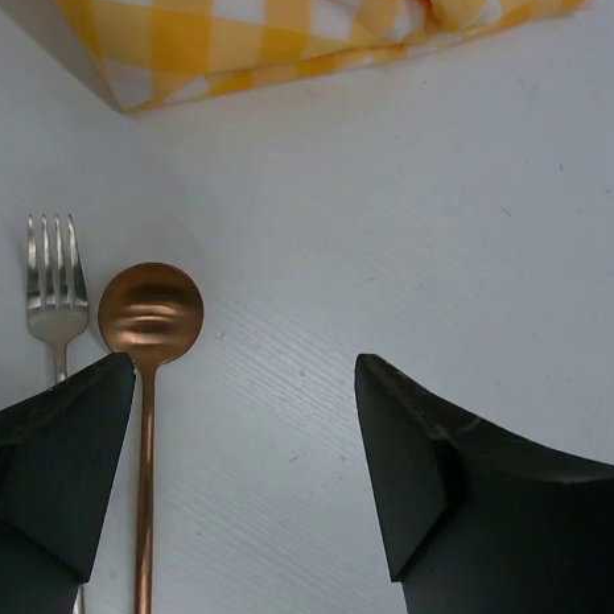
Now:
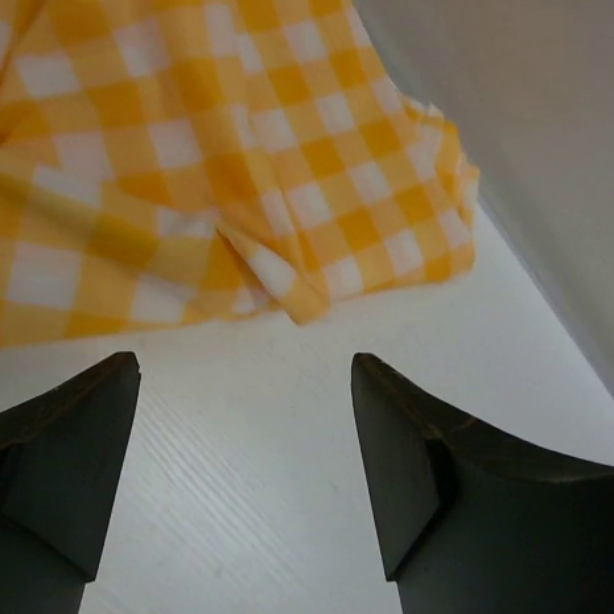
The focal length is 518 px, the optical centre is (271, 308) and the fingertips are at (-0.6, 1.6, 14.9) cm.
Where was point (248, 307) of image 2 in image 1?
[406, 25]
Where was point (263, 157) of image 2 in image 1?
out of view
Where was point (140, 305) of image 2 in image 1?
[316, 22]
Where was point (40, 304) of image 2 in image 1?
[239, 20]
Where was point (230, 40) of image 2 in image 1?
out of view
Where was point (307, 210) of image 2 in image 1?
out of view
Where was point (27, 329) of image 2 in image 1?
[231, 49]
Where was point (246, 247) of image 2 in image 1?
out of view
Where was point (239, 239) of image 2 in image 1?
out of view
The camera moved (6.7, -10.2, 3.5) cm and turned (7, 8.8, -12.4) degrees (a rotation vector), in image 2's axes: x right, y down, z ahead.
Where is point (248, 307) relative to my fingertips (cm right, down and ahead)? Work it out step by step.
In image 1: (406, 25)
Lens distortion: small
Corrected for the turn = (406, 25) rotated by (-7, -8.8, 12.4) degrees = (365, 134)
Parallax in y = 134 - 307 = -173 px
Pixels from centre = 134 - 308 = -174 px
Depth = (focal length × move down - pixels from centre × move ahead) / parallax = (518 × (-10.2) - (-174) × 3.5) / (-173) = (-5283.6 - (-609)) / (-173) = -4674.6 / (-173) = 27.0 cm
Right of the camera = (x - centre x) × depth / focal length = (248 - 271) × 27.0 / 518 = -1.2 cm
Down from the camera = (y - centre y) × depth / focal length = (307 - 308) × 27.0 / 518 = -0.1 cm
From the fingertips = (right, down, depth) - fingertips = (-1.2, -0.1, 27.0) - (-0.6, 1.6, 14.9) = (-0.6, -1.7, 12.1) cm
Between the fingers? no
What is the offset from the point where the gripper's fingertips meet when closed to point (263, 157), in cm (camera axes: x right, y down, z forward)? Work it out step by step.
In image 1: out of view, so can't triangulate
Depth by eye ≈ 31.5 cm
Right of the camera = (x - centre x) × depth / focal length = (263 - 271) × 31.5 / 518 = -0.5 cm
Down from the camera = (y - centre y) × depth / focal length = (157 - 308) × 31.5 / 518 = -9.2 cm
From the fingertips = (right, down, depth) - fingertips = (-0.5, -9.2, 31.5) - (-0.6, 1.6, 14.9) = (0.1, -10.8, 16.6) cm
Between the fingers? no
